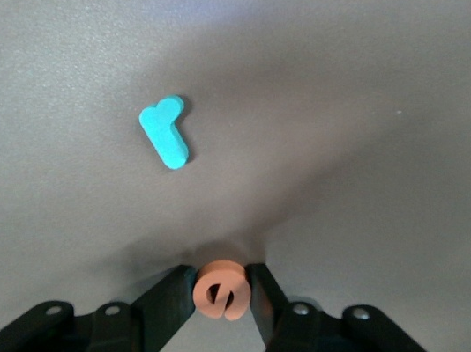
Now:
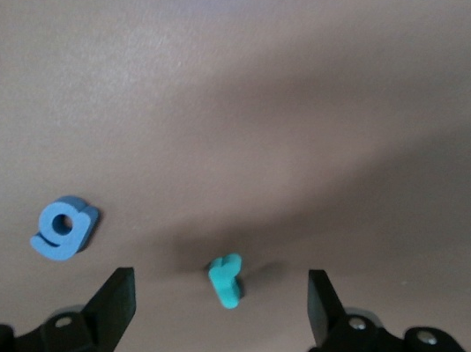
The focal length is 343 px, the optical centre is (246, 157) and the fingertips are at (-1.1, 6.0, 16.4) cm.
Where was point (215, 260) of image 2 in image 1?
[147, 106]
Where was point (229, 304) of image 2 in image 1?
[174, 161]
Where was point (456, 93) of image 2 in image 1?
out of view
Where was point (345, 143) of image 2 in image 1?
out of view
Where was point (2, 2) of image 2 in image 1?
out of view
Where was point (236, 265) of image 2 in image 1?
[176, 105]
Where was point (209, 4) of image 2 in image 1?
out of view
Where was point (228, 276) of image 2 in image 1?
[165, 120]
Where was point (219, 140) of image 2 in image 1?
out of view
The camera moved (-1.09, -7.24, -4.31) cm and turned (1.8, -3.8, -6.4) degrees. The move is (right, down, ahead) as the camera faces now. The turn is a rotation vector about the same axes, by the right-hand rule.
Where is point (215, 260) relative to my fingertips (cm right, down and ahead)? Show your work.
Match in image 1: (147, 106)
Lens distortion: small
With the camera's turn undone = (147, 106) rotated by (-1.8, 3.8, 6.4) degrees = (177, 108)
Disparity in y = 108 - 260 = -152 px
Pixels from centre = 108 - 157 = -49 px
Depth = (focal length · move down - pixels from centre · move ahead) / disparity = (343 · (-7.24) - (-49) · (-4.31)) / (-152) = (-2483.32 - 211.19) / (-152) = -2694.51 / (-152) = 17.7 cm
Right of the camera = (x - centre x) · depth / focal length = (215 - 246) · 17.7 / 343 = -1.6 cm
Down from the camera = (y - centre y) · depth / focal length = (260 - 157) · 17.7 / 343 = 5.3 cm
Offset = (right, down, depth) - fingertips = (-1.6, 5.3, 17.7) - (-1.1, 6.0, 16.4) = (-0.5, -0.7, 1.3) cm
If I closed now, would that point be between the fingertips? maybe
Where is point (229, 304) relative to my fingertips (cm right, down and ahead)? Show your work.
Match in image 1: (174, 161)
Lens distortion: small
With the camera's turn undone = (174, 161) rotated by (-1.8, 3.8, 6.4) degrees = (197, 165)
Disparity in y = 165 - 304 = -139 px
Pixels from centre = 165 - 157 = 8 px
Depth = (focal length · move down - pixels from centre · move ahead) / disparity = (343 · (-7.24) - 8 · (-4.31)) / (-139) = (-2483.32 - (-34.48)) / (-139) = -2448.84 / (-139) = 17.6 cm
Right of the camera = (x - centre x) · depth / focal length = (229 - 246) · 17.6 / 343 = -0.9 cm
Down from the camera = (y - centre y) · depth / focal length = (304 - 157) · 17.6 / 343 = 7.5 cm
Offset = (right, down, depth) - fingertips = (-0.9, 7.5, 17.6) - (-1.1, 6.0, 16.4) = (0.2, 1.5, 1.2) cm
If I closed now, would that point be between the fingertips? maybe
